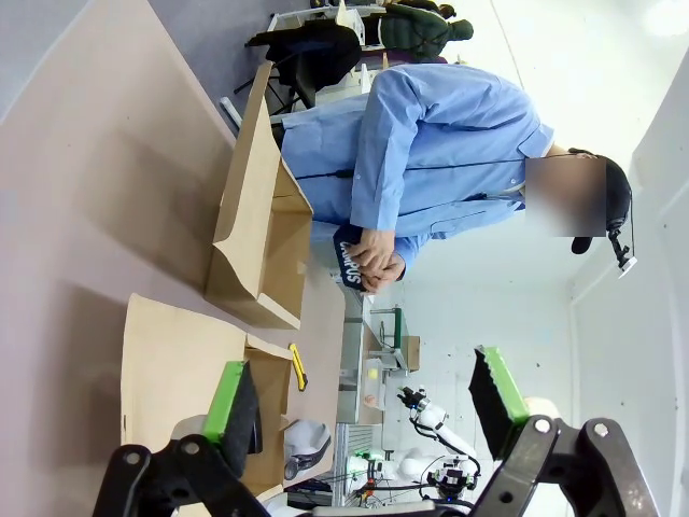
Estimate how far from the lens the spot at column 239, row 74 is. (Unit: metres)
2.130m
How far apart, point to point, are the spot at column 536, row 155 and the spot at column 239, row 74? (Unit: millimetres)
1941mm
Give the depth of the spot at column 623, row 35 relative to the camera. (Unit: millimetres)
1883mm
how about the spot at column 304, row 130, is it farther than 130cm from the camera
Nope
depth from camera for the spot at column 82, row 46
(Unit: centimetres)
29.1cm
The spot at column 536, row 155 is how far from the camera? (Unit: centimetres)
79.2cm
